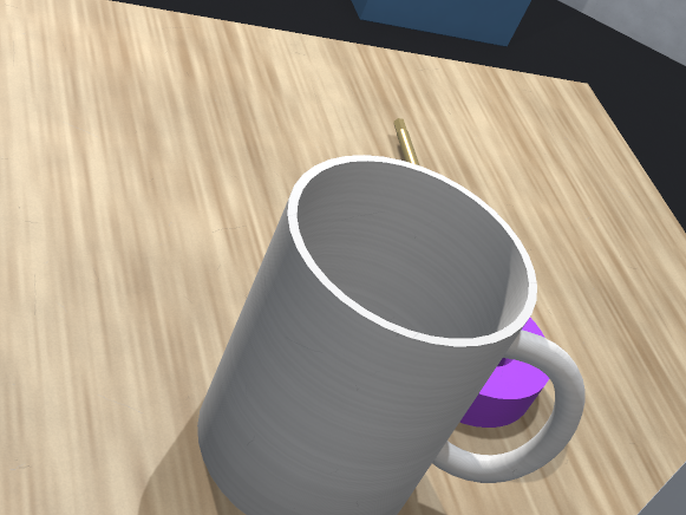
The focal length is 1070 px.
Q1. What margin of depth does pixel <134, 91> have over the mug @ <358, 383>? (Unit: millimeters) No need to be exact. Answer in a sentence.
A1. Pixel <134, 91> is 203mm farther back.

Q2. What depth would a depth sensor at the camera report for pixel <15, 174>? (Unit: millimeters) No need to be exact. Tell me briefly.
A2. Somewhere near 452mm.

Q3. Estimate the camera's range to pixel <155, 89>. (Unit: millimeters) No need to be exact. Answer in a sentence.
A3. It's 528mm away.

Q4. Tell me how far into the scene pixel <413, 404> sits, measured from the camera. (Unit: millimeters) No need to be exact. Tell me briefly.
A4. 324mm, roughly.

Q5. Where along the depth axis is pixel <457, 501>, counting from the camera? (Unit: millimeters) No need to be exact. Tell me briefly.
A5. Around 406mm.

